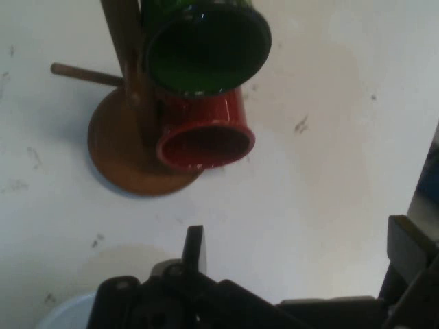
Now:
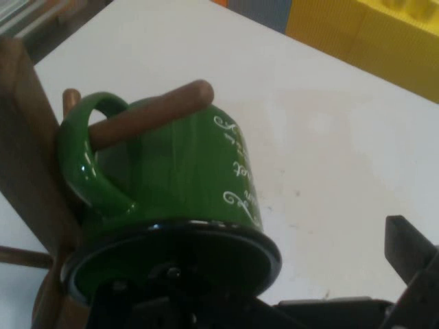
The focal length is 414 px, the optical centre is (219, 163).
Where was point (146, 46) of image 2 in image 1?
out of view
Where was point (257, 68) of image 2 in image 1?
out of view
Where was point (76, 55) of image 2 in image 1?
out of view
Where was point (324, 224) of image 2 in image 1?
[302, 70]
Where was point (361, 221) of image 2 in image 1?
[331, 65]
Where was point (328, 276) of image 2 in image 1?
[306, 107]
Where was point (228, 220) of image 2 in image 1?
[238, 7]
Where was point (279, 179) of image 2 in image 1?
hidden
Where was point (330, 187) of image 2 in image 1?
[307, 41]
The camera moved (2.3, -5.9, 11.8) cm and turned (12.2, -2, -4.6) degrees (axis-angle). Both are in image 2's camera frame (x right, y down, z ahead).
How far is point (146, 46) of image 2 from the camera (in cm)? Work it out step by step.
In image 1: out of view, so can't triangulate
Depth ≈ 56.3 cm
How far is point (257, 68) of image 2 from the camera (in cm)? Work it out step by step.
In image 1: out of view, so can't triangulate
Depth ≈ 55.7 cm
